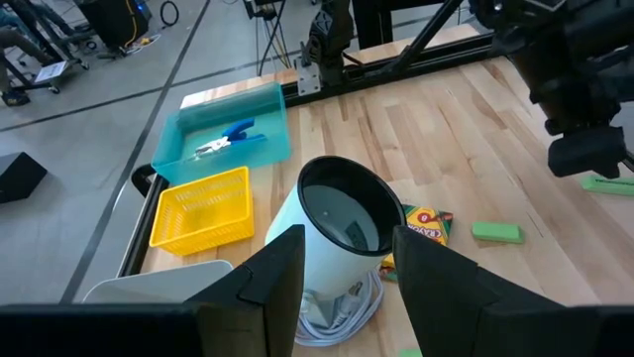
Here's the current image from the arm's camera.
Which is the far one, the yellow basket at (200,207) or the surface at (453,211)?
My answer is the yellow basket at (200,207).
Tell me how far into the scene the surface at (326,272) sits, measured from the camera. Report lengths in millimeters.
It's 299 mm away.
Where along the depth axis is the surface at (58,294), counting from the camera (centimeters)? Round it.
I'd estimate 165 cm.
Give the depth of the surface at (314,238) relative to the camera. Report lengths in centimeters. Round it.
Around 28 cm.
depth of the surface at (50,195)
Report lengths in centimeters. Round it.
227 cm, roughly.
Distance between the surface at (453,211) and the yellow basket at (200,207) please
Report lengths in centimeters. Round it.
Estimated: 44 cm.
